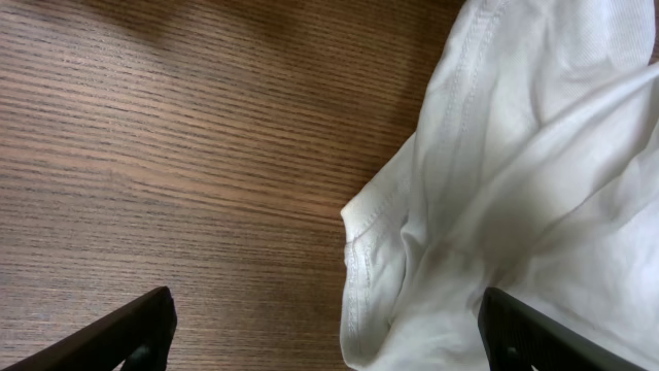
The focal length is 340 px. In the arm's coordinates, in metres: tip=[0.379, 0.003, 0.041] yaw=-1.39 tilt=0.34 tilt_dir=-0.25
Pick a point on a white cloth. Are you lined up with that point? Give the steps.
White cloth: at (509, 204)
Where the gripper would land: (309, 244)
Gap right in the picture ~ 0.073 m
Gap up in the picture ~ 0.022 m
Picture right, in the arm's axes = (cos(yaw), sin(yaw)) = (cos(-1.39), sin(-1.39)) = (0.180, -0.984)
Picture up, in the arm's axes = (-sin(yaw), cos(yaw)) = (0.984, 0.180)
Move = gap right * picture right + gap up * picture up = 0.073 * (0.180, -0.984) + 0.022 * (0.984, 0.180) = (0.035, -0.068) m
Goal = tip + move = (0.379, 0.003) + (0.035, -0.068) = (0.414, -0.065) m
Distance to move = sqrt(0.035**2 + (-0.068)**2) = 0.076 m
Lined up (within 0.02 m)? 0.076 >= 0.02, so no
